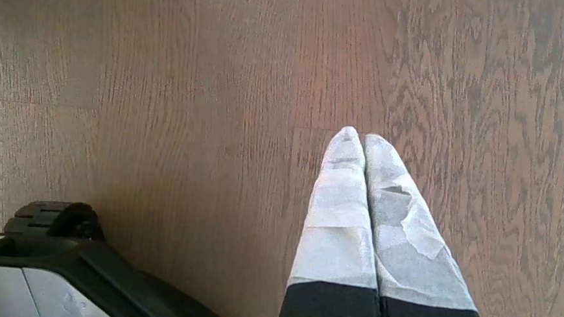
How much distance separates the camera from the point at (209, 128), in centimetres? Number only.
59.1
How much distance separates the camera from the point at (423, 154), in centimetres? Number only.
56.9
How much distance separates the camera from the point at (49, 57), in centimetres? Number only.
60.0
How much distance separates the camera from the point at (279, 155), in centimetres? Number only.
58.6
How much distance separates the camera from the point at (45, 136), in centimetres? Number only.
61.1
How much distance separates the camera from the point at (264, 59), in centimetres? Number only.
57.6
